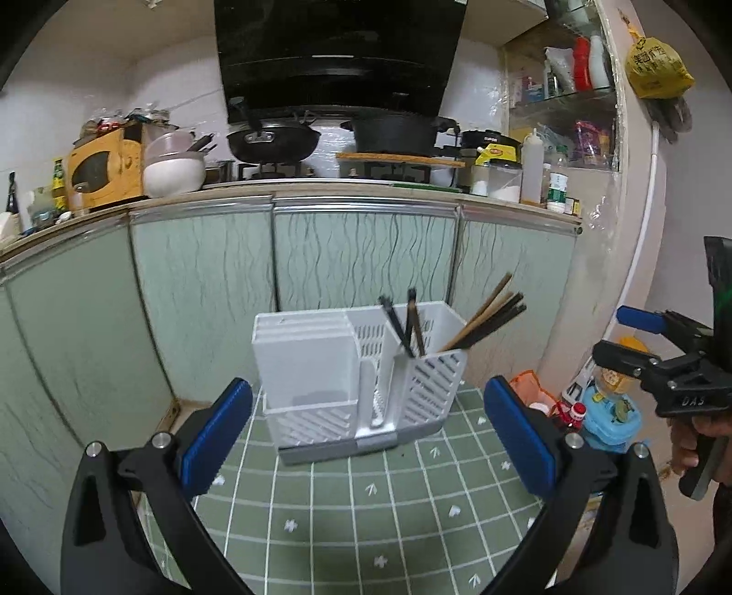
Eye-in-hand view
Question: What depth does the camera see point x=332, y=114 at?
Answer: 97.0cm

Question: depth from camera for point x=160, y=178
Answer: 52.1cm

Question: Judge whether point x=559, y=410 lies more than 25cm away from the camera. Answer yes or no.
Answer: yes

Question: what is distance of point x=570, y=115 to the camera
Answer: 63.3cm

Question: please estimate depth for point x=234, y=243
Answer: 62.4cm

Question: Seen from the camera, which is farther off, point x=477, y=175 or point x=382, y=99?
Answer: point x=382, y=99

